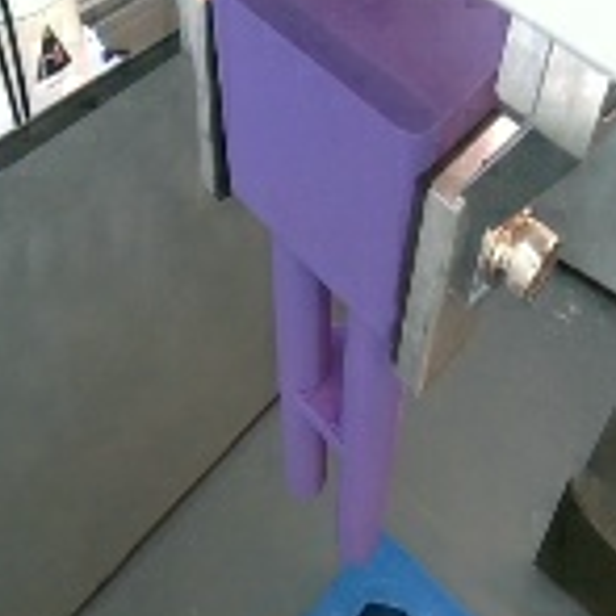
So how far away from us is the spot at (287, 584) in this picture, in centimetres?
44.1 cm
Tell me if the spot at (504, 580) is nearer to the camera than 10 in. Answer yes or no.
no
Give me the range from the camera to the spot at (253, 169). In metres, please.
0.150 m
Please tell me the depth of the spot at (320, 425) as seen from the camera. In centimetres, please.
19.6 cm
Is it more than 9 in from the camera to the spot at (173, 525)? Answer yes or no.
yes
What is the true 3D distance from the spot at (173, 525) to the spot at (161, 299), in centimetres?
12.3 cm
